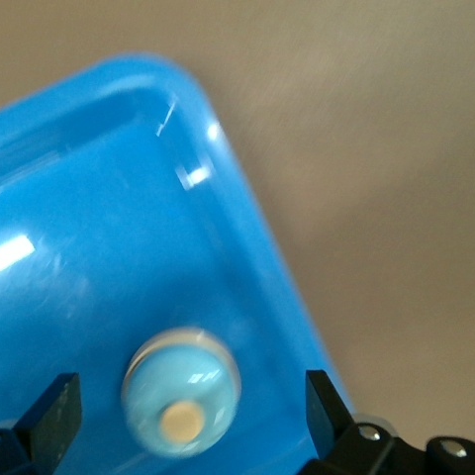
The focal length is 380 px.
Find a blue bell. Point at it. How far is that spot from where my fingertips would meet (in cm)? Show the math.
Where the fingertips would meet: at (192, 378), depth ≈ 16.4 cm
Blue bell: at (182, 392), depth ≈ 18.4 cm
Ahead = object depth - fingertip depth = 18.4 - 16.4 = 2.0 cm
Right of the fingertips ≈ -0.6 cm
Down from the fingertips ≈ 1.4 cm
Distance = √(ahead² + right² + down²) = √(2.0² + (-0.6)² + 1.4²) = 2.5 cm
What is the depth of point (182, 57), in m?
0.209
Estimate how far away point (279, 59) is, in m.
0.214
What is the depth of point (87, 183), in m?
0.208
